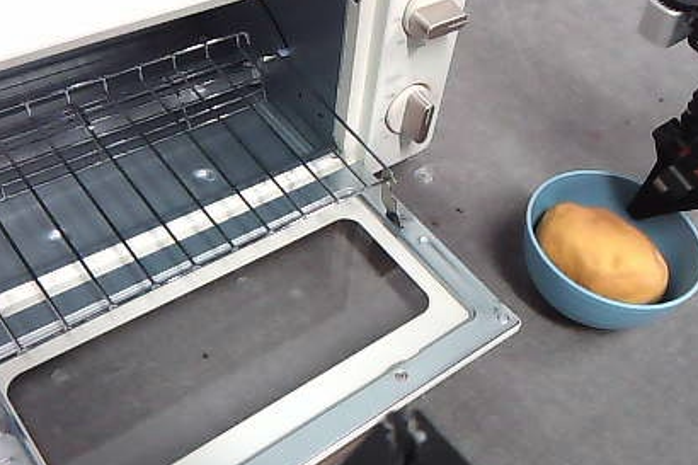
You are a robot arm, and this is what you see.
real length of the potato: 0.090 meters.
